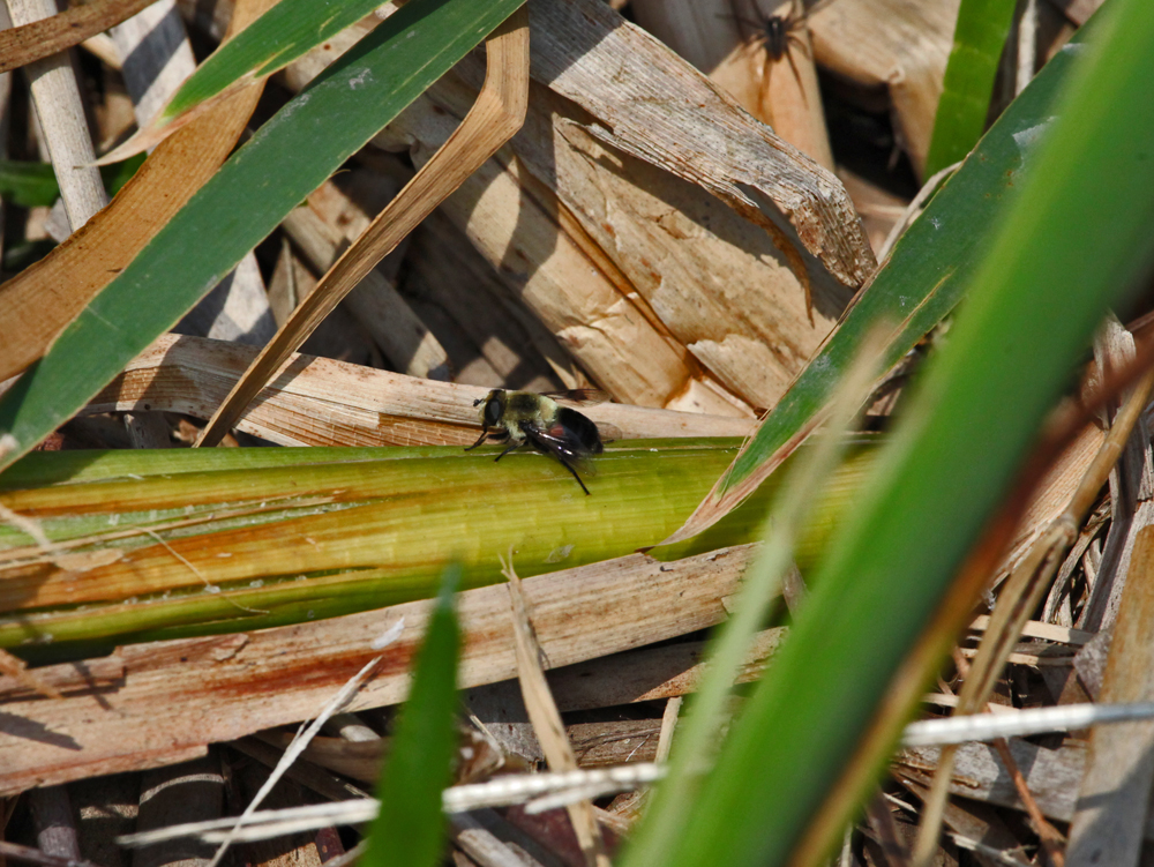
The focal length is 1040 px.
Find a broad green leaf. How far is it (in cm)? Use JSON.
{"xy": [905, 284], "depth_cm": 9.7}
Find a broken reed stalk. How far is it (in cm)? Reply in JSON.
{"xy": [403, 208], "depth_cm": 10.4}
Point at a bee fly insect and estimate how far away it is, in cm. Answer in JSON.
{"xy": [541, 426], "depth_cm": 11.2}
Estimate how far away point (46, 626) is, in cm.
8.4
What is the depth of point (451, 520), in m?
0.09
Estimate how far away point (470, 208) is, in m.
0.13
